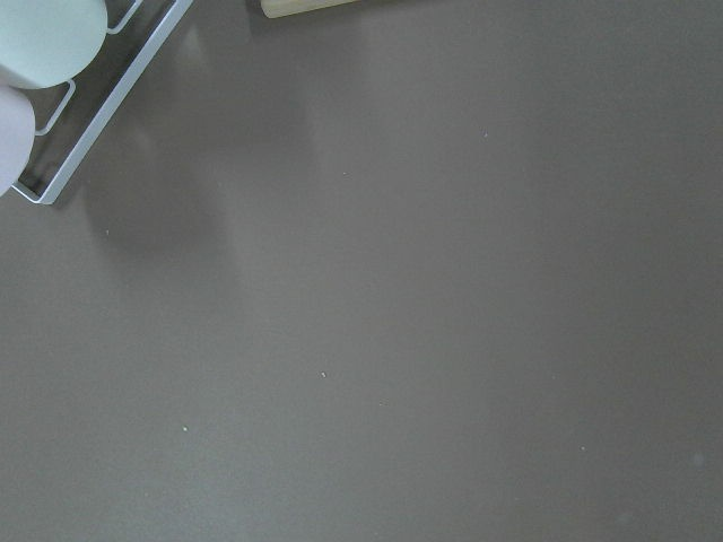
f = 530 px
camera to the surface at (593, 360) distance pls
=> 36.1 centimetres
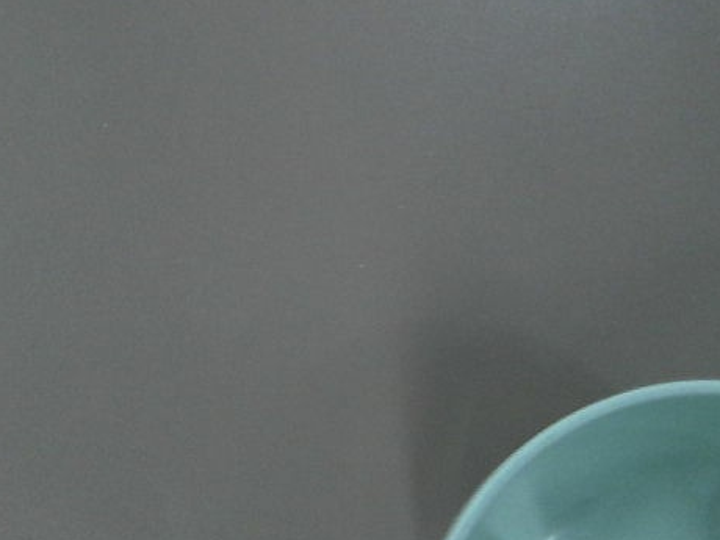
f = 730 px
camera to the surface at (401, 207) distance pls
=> 22.0 centimetres
